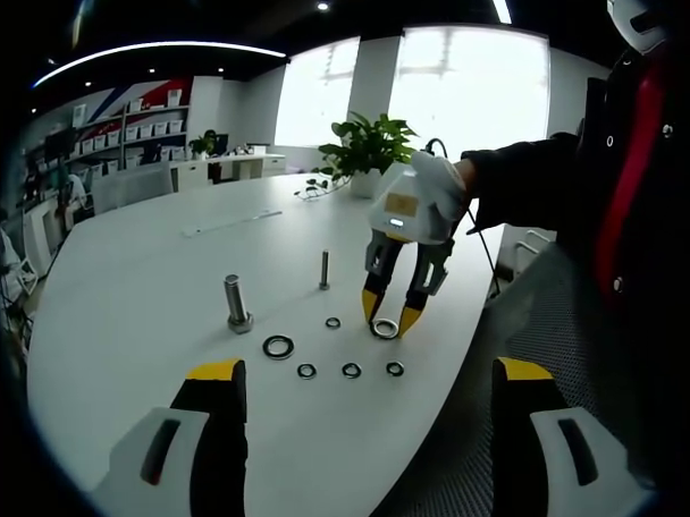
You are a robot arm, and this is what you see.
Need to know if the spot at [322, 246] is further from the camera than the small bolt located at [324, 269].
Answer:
yes
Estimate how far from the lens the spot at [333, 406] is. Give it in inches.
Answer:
That's 7 inches.
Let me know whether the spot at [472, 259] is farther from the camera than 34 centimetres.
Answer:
yes
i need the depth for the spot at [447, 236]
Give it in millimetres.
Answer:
Looks like 190 millimetres.
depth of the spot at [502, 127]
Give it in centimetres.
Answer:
That's 173 centimetres.
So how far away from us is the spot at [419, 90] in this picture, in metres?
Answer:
It's roughly 2.12 metres from the lens.
